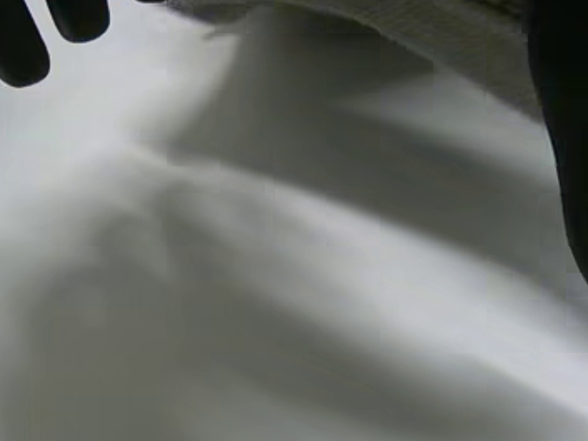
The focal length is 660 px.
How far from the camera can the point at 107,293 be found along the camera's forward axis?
204 millimetres

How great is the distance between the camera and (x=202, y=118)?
0.278 meters

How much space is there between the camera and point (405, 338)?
0.600ft

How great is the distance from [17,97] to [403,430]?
23.7 centimetres

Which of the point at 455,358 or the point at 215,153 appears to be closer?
the point at 455,358

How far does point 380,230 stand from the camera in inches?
8.60

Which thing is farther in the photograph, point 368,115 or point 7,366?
point 368,115

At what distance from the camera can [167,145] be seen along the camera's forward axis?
26.4cm

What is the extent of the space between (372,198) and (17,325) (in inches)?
4.86

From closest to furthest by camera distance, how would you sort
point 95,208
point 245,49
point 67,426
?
point 67,426 < point 95,208 < point 245,49

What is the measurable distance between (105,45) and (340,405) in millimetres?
244

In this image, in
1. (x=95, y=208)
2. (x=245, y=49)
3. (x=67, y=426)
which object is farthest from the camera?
(x=245, y=49)

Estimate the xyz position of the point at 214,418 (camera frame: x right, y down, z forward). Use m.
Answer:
(-0.021, 0.052, 0.169)

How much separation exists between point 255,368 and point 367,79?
16.3 cm

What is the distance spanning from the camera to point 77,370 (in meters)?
0.182

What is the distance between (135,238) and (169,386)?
0.063 metres

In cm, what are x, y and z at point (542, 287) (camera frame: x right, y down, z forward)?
(7.3, 2.0, 19.4)

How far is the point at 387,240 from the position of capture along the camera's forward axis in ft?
0.704

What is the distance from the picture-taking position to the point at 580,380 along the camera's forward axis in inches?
6.62

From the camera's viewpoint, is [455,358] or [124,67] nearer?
[455,358]

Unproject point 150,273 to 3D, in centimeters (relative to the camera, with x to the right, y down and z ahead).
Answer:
(-4.6, 1.7, 21.0)

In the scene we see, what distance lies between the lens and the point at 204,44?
0.330 metres
